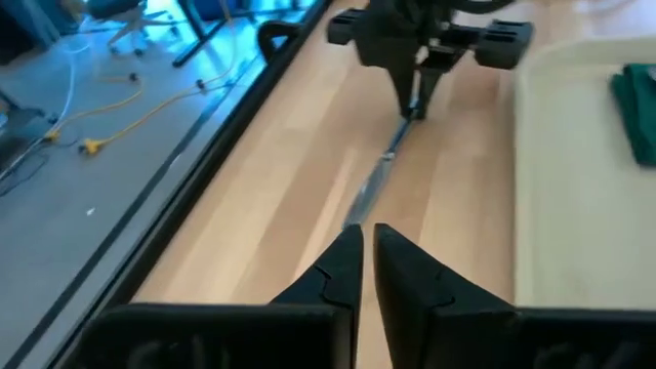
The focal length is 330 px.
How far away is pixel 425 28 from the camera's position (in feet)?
0.872

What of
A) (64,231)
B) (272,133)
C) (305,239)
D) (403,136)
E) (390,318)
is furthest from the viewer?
(64,231)

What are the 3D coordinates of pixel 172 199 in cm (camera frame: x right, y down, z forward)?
(-16.7, 1.2, 34.9)

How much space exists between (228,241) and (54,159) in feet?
8.004

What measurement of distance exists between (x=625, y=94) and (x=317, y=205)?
11.83 inches

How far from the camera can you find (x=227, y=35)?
2677mm

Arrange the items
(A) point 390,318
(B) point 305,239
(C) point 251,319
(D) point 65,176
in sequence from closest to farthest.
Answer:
(C) point 251,319 < (A) point 390,318 < (B) point 305,239 < (D) point 65,176

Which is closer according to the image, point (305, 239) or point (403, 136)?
point (305, 239)

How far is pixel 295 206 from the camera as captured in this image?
1.063 feet

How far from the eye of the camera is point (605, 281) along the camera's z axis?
21.6cm

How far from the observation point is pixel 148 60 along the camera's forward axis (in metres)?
2.706

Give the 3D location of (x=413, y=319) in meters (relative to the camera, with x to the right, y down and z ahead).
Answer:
(0.017, 0.027, 0.067)

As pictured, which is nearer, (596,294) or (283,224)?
(596,294)

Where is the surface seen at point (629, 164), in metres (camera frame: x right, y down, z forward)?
(0.241, -0.019, 0.265)

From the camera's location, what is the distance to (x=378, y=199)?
1.002 ft

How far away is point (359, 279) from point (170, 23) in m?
3.577

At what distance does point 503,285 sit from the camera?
0.761 feet

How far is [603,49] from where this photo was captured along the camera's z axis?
0.337m

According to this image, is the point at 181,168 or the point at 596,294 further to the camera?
the point at 181,168

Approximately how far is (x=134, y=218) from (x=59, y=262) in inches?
14.88

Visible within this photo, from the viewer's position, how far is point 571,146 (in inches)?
11.37

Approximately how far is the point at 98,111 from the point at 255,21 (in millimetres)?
1384

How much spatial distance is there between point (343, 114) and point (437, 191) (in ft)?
0.508
